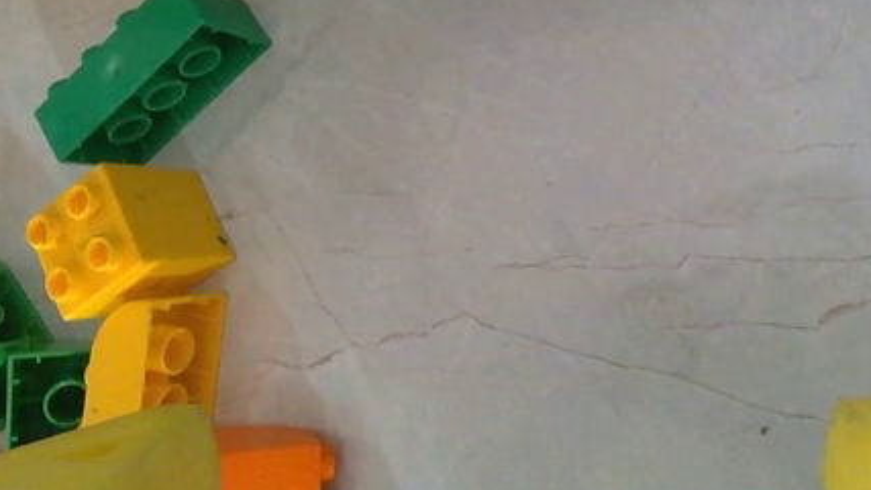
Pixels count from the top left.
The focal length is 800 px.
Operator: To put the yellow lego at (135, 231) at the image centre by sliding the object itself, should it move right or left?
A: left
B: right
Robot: B
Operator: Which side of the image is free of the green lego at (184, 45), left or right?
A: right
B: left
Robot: A
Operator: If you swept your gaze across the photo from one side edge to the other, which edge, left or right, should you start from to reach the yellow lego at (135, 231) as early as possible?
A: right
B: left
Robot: B
